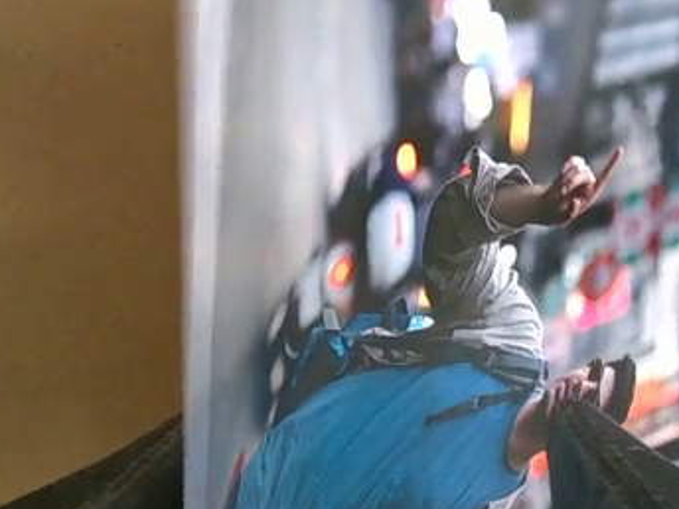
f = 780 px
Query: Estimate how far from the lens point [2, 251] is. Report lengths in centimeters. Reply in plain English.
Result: The depth of point [2, 251] is 17.1 centimeters.
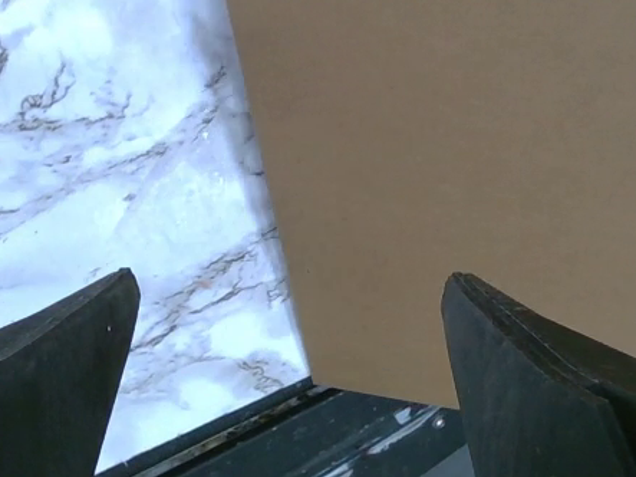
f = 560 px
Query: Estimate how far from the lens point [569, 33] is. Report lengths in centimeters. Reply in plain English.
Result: The depth of point [569, 33] is 19.5 centimeters.
